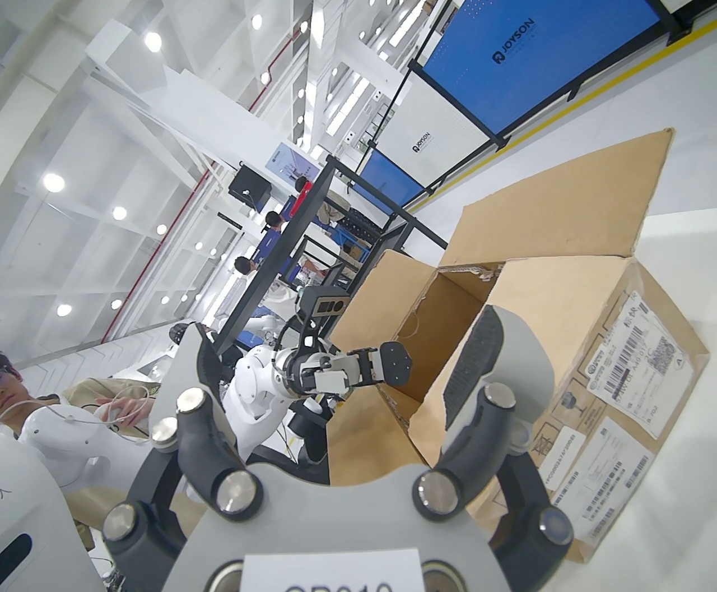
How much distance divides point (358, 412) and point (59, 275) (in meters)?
5.118

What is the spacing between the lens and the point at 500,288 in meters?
0.295

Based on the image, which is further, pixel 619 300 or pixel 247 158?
pixel 247 158

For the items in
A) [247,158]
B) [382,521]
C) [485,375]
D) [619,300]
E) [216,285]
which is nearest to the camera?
[382,521]

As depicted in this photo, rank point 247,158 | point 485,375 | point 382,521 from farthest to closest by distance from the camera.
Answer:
point 247,158 → point 485,375 → point 382,521

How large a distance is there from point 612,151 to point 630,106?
6.076ft

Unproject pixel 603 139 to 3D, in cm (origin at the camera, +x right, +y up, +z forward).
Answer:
(136.4, 83.1, 137.0)

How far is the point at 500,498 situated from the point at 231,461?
0.224m

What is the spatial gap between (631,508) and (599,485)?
0.055 m

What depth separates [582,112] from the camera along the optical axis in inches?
65.19

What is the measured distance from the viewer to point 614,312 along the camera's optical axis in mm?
189

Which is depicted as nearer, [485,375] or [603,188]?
[485,375]

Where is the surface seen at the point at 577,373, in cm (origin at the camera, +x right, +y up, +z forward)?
(16.5, -5.9, 19.2)

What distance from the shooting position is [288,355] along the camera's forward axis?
0.385 metres

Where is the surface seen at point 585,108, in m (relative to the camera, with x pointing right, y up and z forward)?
(1.534, 1.211, 1.649)

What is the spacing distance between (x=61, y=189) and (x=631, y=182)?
496.7cm

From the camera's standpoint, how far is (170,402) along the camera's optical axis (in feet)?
0.270

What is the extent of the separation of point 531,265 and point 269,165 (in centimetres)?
377.1

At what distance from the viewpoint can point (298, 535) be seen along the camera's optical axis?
51 mm

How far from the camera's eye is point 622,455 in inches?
8.45

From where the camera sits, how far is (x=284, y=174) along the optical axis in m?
3.482

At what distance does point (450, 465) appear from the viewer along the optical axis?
6.1 centimetres

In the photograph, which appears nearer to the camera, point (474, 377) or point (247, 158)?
point (474, 377)
